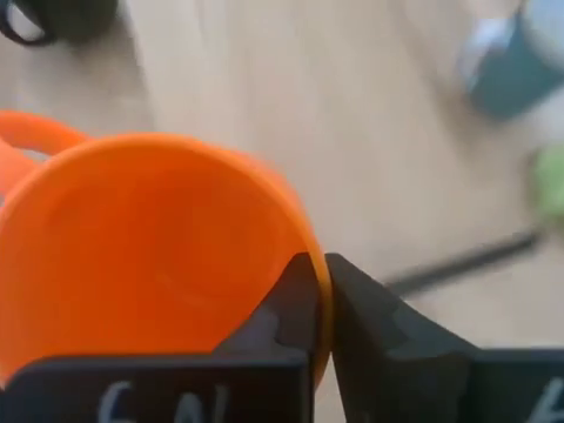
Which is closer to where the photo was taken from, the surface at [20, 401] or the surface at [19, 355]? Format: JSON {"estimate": "surface at [20, 401]"}
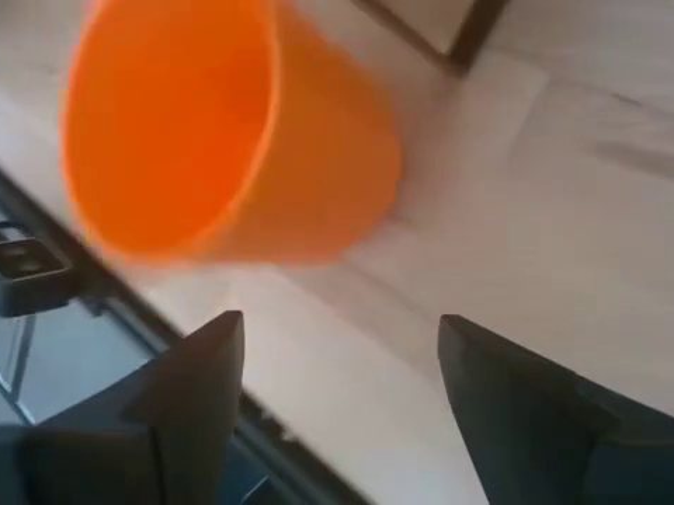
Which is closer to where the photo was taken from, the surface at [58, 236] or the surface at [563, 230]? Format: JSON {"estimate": "surface at [563, 230]"}
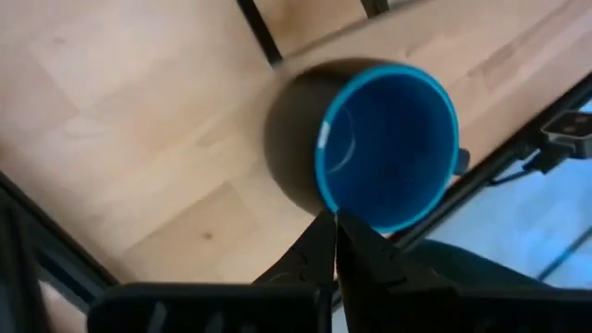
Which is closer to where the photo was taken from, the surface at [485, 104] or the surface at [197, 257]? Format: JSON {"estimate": "surface at [197, 257]"}
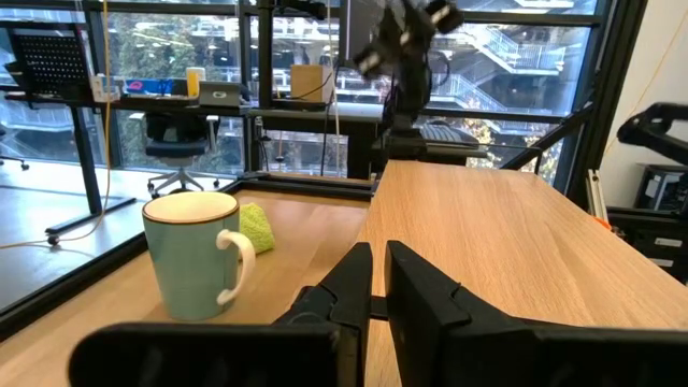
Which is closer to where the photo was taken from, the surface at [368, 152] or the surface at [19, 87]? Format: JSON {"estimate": "surface at [368, 152]"}
